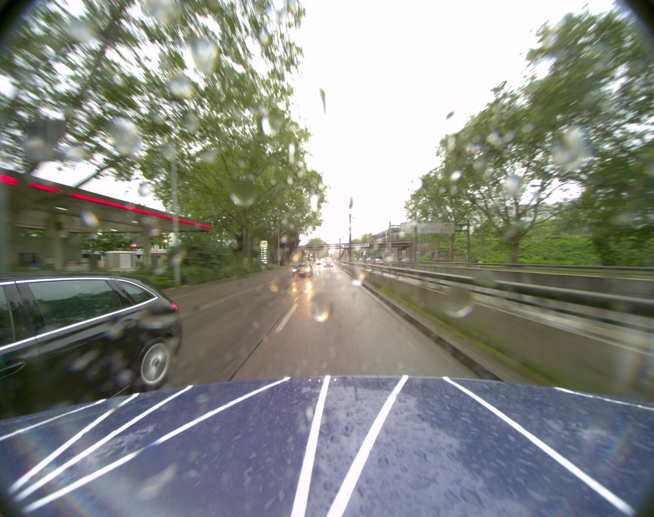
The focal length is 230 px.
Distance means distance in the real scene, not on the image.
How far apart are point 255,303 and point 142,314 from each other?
21.3 ft

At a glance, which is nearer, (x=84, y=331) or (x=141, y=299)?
(x=84, y=331)

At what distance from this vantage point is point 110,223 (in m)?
20.1

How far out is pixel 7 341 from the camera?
5.49ft

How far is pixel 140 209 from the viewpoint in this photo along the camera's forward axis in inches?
688

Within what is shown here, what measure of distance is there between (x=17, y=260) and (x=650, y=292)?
22.4m

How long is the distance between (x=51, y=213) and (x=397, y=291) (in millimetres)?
23322

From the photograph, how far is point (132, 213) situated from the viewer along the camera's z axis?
663 inches

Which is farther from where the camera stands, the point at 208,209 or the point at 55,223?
the point at 208,209

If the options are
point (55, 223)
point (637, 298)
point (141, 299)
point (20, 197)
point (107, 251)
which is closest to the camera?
point (141, 299)

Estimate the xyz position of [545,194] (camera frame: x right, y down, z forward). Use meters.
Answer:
(30.71, -9.45, 32.47)

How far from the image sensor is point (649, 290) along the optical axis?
728 centimetres

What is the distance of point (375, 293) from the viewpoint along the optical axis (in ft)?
31.3

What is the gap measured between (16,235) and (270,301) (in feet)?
33.5

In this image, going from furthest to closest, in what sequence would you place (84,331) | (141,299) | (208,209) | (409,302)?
(208,209)
(409,302)
(141,299)
(84,331)

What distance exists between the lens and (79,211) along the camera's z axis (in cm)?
1570

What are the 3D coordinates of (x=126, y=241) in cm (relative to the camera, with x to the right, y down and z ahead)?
(-3770, -368, 4280)

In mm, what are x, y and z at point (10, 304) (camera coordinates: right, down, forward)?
(-2440, 331, 1763)

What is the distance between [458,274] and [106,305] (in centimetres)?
2013

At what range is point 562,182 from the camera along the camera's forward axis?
93.7 feet

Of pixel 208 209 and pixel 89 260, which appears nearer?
pixel 89 260

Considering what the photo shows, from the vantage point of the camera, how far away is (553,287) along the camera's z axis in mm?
10435

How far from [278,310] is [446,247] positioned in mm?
58462
